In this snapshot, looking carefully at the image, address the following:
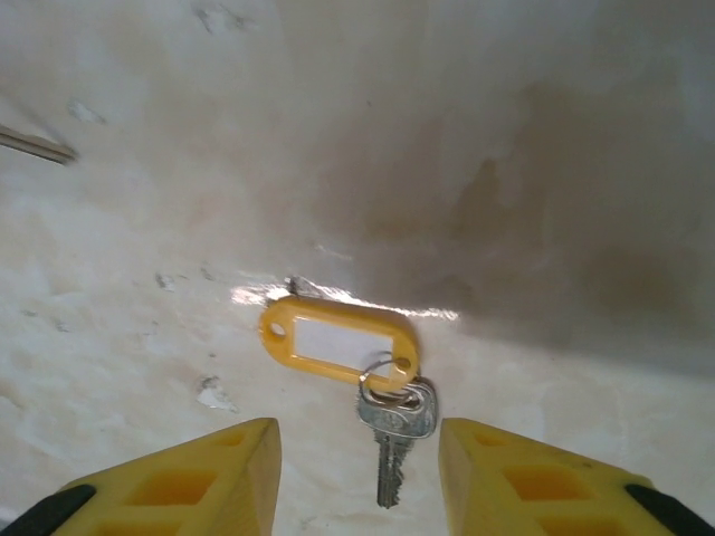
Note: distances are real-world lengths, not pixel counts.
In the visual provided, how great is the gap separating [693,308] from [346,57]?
0.097 m

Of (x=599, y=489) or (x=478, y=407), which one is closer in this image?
(x=599, y=489)

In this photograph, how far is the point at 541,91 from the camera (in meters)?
0.092

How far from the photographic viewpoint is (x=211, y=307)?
0.138 metres

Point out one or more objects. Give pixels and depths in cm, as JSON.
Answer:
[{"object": "yellow tag", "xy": [335, 341], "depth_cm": 12.8}]

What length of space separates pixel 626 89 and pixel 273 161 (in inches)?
3.20

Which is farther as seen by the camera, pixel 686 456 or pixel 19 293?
pixel 19 293

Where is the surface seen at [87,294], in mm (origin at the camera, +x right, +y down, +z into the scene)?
(-94, 7, 151)

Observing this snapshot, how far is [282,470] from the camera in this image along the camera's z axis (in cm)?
15.5

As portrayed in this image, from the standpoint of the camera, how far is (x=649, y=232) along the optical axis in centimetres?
9.6

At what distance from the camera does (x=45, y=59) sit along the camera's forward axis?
12.3 cm

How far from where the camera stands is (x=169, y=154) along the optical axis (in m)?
0.122

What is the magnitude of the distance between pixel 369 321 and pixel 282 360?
0.032m

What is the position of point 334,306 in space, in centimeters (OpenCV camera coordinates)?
(-0.7, 1.0, 12.5)

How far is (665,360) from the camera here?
10.4 cm

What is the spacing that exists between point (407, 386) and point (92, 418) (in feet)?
0.438

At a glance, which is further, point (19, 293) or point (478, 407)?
point (19, 293)

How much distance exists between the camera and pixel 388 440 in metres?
0.136
